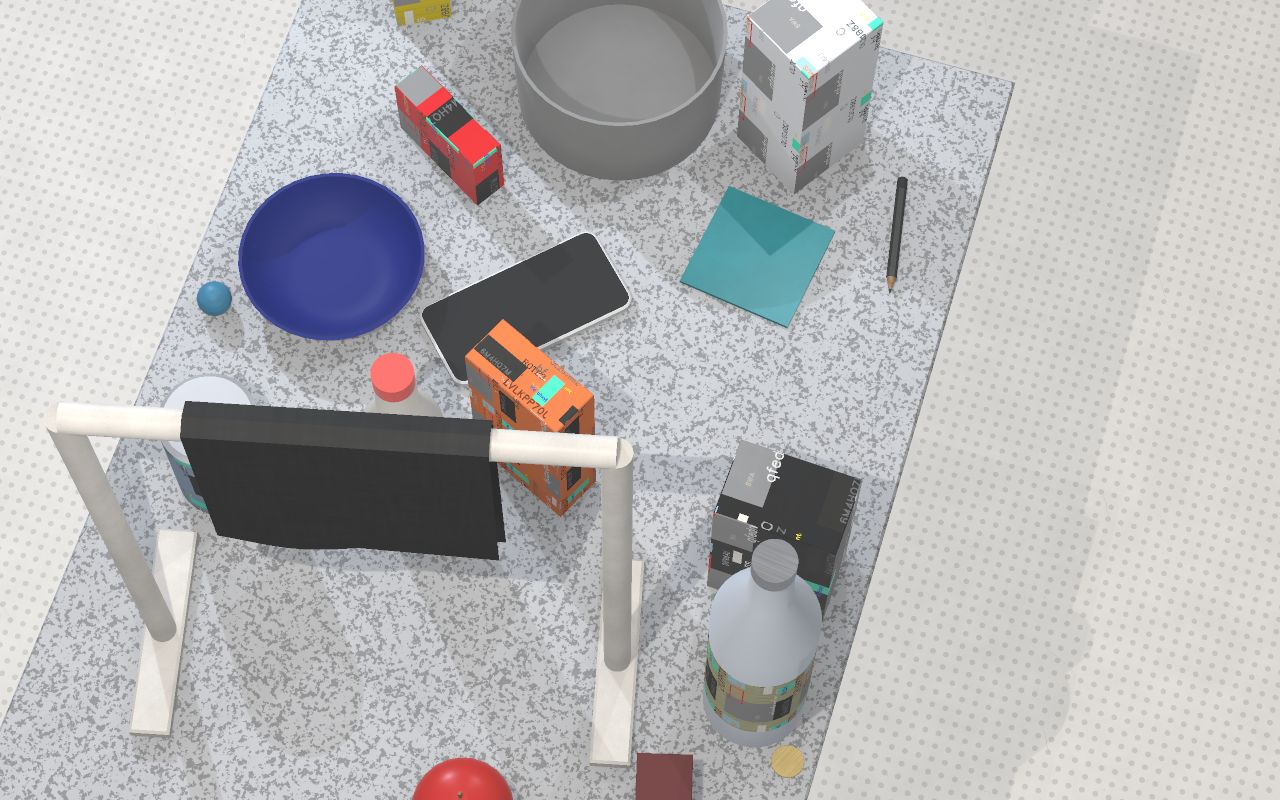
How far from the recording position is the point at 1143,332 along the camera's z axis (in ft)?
10.384

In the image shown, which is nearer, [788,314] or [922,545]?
[788,314]

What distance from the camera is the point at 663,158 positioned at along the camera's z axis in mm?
2179

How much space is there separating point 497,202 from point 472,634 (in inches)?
14.30

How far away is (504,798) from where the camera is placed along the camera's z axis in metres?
1.942

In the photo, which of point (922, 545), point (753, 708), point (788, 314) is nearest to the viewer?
point (753, 708)

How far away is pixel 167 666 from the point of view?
2.023m

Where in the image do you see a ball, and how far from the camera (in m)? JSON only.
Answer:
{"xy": [214, 298], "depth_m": 2.126}

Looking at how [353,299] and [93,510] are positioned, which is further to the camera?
[353,299]

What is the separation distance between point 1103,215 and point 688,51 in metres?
1.109

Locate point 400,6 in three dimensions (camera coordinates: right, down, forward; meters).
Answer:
(-0.195, -0.320, 2.224)

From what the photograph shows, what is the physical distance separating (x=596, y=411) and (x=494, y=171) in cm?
21.1

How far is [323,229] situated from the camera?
2174mm

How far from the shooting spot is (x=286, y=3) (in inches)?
131.11

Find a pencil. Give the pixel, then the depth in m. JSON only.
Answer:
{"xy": [896, 231], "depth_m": 2.173}

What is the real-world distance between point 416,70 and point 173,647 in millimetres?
493

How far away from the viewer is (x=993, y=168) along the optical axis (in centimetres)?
324.8

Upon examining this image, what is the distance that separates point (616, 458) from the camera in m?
1.651

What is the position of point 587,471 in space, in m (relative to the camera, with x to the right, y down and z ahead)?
(-0.040, 0.054, 2.058)
